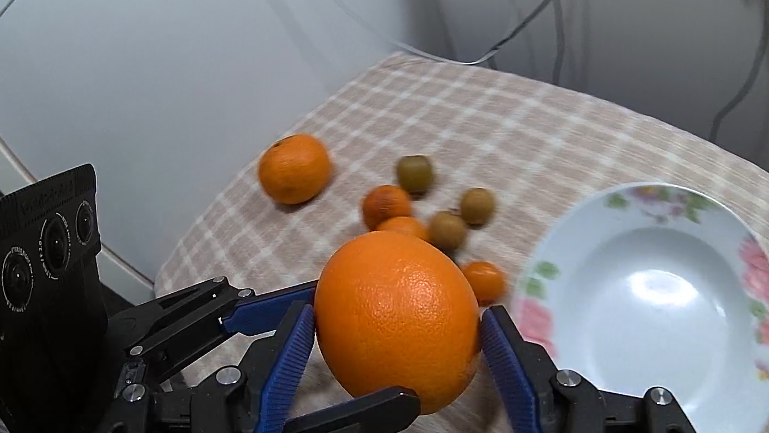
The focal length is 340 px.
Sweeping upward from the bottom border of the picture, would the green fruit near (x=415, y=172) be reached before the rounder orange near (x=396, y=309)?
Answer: No.
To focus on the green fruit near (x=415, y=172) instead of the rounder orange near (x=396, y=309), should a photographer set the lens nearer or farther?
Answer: Farther.
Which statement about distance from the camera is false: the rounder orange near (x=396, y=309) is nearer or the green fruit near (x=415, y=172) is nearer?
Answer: The green fruit is nearer.
